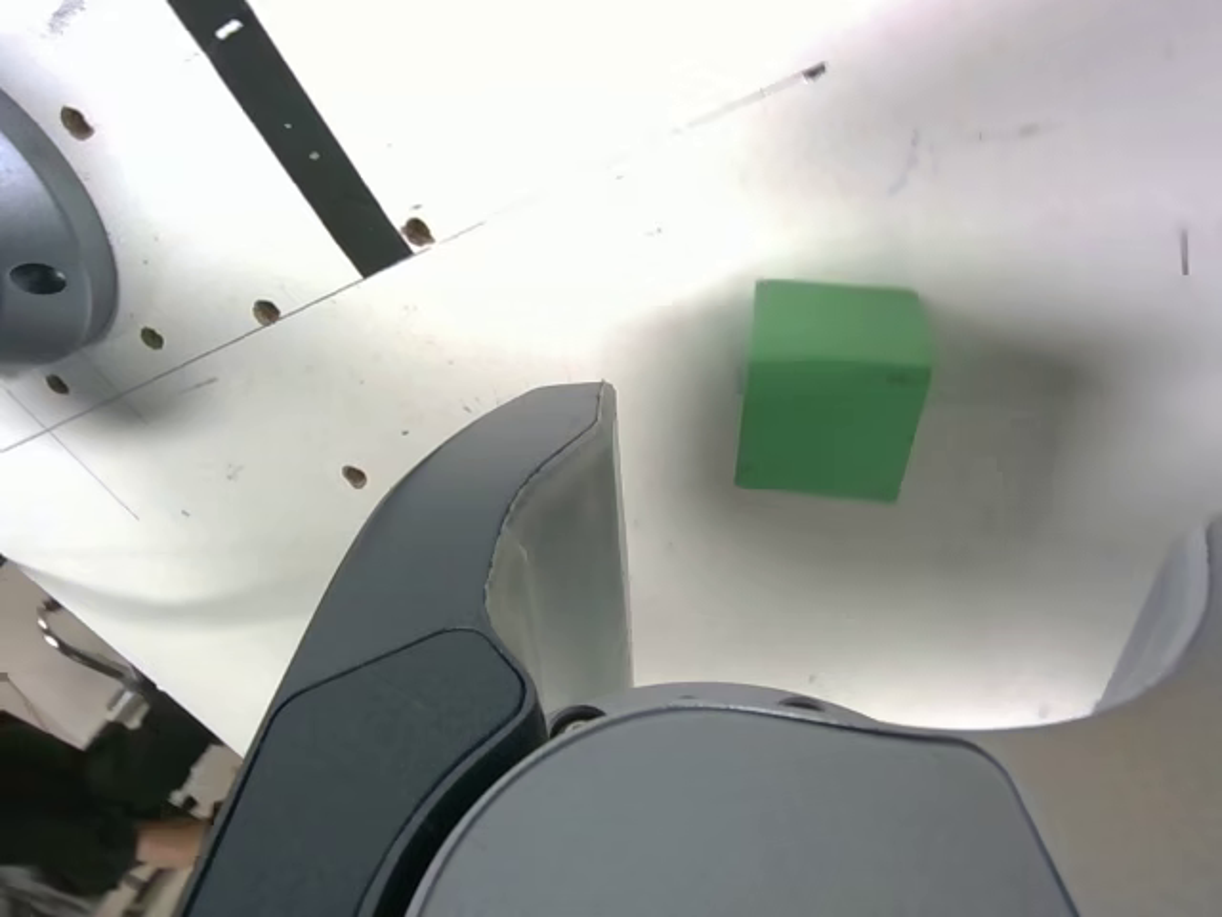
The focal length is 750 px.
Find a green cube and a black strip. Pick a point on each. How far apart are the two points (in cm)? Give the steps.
Green cube: at (842, 354), depth ≈ 16.6 cm
Black strip: at (249, 62), depth ≈ 19.0 cm
Offset across the image ≈ 16.5 cm
Depth offset = 19.0 − 16.6 = 2.4 cm
Distance = √(offset across the image² + depth offset²) = √(16.5² + 2.4²) = 16.7 cm
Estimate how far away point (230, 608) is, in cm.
34.8
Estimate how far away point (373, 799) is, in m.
0.063
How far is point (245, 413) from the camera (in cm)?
26.8
